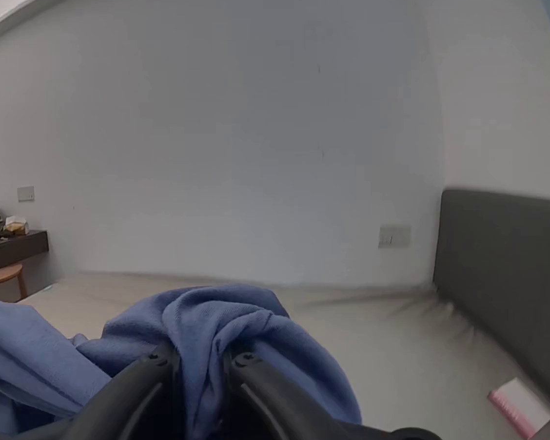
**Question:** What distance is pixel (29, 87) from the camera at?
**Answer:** Around 118.4cm.

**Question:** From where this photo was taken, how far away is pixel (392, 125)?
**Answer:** Around 129.2cm.

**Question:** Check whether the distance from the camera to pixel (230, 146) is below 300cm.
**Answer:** Yes.

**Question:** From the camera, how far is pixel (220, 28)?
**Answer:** Around 120.2cm.

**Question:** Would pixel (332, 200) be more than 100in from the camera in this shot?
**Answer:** No.

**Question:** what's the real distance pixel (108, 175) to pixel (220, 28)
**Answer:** Around 99.8cm.

